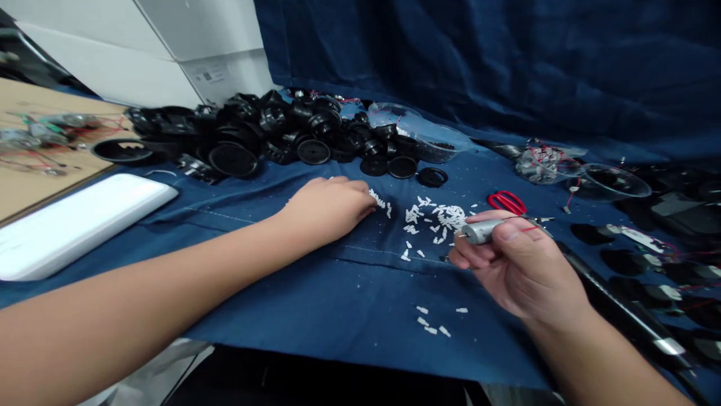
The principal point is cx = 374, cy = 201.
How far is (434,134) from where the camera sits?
53.9 centimetres

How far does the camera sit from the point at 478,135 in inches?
19.56

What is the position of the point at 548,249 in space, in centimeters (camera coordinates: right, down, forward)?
(15.5, 5.7, 15.8)

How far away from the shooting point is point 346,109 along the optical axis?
0.515 m

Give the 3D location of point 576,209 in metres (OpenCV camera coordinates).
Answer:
(0.486, 0.025, 0.426)

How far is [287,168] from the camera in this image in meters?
0.325

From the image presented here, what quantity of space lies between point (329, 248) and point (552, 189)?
1.902 feet

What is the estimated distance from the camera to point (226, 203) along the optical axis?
0.244m

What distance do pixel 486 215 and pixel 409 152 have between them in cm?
28.4

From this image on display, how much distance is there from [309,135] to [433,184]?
261mm

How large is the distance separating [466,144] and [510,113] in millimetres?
127

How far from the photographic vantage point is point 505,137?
48.9 cm

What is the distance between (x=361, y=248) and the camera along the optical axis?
0.249m

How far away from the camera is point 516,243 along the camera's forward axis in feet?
0.441

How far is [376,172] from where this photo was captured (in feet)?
1.176

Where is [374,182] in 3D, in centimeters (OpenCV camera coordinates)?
(-0.1, -4.8, 33.8)

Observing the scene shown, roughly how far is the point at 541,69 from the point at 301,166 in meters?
0.498

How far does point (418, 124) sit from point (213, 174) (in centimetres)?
55.0
